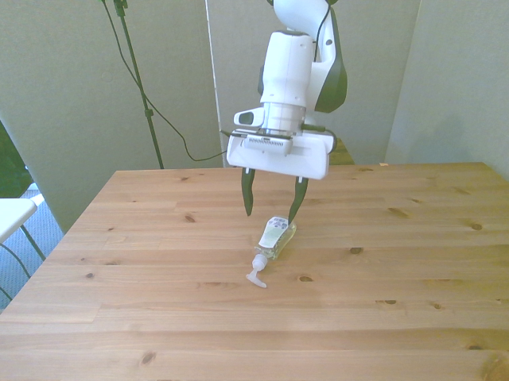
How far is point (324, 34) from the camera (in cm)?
67.2
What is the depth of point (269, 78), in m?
0.555
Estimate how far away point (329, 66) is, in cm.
62.5
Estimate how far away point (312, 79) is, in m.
0.616
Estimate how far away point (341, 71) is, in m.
0.618
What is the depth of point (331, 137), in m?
0.564
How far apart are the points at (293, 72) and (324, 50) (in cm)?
18.3
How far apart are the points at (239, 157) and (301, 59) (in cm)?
21.2
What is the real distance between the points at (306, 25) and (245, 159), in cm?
35.5
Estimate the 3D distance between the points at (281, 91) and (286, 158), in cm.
12.0
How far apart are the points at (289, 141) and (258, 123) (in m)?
0.067
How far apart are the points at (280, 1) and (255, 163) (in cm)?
38.8
